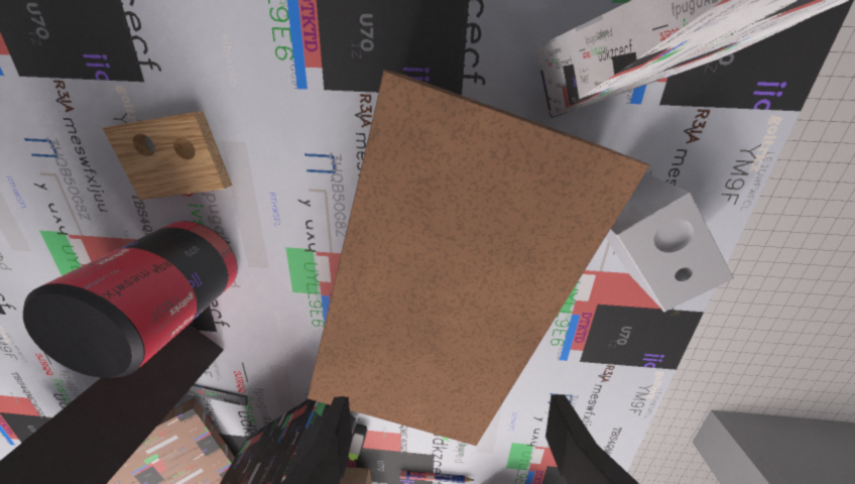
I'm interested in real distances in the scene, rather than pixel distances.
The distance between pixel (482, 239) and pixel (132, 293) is 8.8 inches.
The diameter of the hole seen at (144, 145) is 0.7 inches.
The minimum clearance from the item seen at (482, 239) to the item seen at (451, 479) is 6.2 inches.
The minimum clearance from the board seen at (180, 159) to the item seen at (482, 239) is 4.4 inches.
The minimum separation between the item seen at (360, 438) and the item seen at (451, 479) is 2.3 inches.
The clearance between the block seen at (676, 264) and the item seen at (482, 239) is 0.6 inches.
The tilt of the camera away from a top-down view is 25 deg.
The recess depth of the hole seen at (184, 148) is 0.3 inches.
